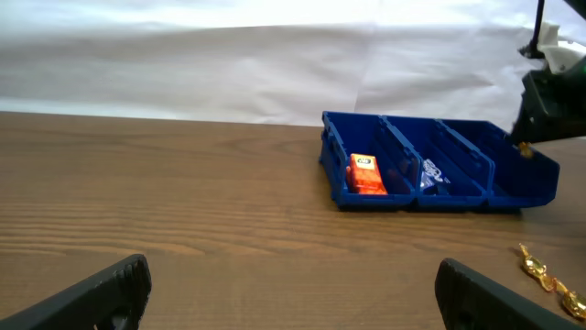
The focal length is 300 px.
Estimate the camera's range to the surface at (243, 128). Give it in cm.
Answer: I'd say 59.6 centimetres.
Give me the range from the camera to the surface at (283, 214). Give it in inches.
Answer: 15.1 inches or so.
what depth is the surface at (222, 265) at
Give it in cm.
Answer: About 30.5 centimetres.
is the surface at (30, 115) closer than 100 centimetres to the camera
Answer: yes
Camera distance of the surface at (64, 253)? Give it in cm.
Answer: That's 29.9 centimetres.
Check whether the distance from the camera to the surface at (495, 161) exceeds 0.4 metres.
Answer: yes
